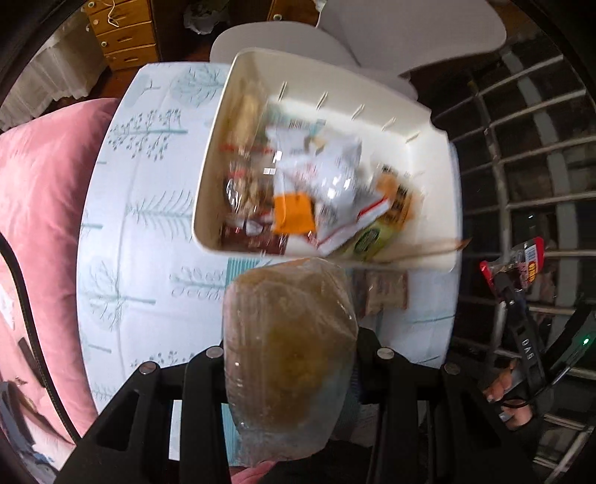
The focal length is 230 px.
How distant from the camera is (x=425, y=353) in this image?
0.348 metres

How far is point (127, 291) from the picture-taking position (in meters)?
0.228

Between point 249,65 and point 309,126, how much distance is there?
0.397ft

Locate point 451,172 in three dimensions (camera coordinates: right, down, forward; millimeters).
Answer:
(222, -113, 257)

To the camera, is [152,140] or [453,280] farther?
[453,280]

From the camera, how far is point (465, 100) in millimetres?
430

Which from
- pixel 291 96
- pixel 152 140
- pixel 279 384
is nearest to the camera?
pixel 279 384

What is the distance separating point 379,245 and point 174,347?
288 mm

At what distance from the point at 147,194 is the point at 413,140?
41.6 cm

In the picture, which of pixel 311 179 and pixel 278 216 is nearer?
pixel 311 179

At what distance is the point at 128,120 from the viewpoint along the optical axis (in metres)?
0.223

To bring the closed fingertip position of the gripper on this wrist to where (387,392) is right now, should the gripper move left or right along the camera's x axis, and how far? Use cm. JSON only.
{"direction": "right", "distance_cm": 3.0}

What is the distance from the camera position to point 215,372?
0.072 metres

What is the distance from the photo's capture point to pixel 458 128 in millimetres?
484

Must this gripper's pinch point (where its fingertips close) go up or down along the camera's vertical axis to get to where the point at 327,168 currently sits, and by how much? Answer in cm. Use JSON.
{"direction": "up", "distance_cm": 11.1}

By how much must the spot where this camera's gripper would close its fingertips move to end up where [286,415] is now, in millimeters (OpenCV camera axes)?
(-3, 25, -62)

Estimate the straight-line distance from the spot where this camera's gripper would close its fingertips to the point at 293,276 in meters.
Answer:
0.048

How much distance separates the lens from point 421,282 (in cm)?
34.0

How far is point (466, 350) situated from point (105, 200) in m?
0.812

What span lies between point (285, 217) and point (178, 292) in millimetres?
155

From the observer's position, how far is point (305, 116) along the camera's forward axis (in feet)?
0.948

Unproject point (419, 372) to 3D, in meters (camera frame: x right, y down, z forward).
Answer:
(0.047, 0.046, 0.069)

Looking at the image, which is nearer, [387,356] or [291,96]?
[387,356]

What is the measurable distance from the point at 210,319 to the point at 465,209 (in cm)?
64.7

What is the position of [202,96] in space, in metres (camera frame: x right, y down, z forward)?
(-0.133, -0.222, 0.255)

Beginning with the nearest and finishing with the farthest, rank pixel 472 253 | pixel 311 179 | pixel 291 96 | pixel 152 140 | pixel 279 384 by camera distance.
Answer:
pixel 279 384
pixel 311 179
pixel 152 140
pixel 291 96
pixel 472 253

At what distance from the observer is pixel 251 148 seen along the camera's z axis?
0.713 feet
